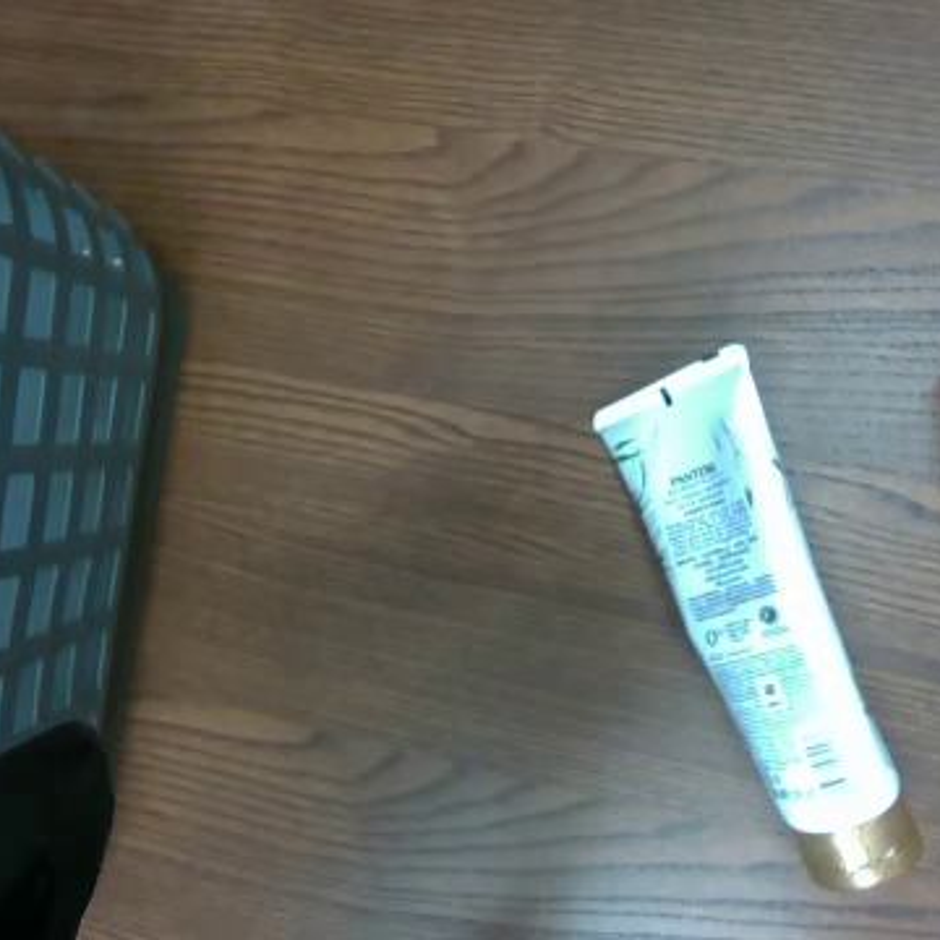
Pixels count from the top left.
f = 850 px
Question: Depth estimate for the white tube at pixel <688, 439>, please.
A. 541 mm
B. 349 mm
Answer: B.

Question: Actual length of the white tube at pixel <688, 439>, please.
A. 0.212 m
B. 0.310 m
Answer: A.

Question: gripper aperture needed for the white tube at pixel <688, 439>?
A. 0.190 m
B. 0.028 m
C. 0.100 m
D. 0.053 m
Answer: D.

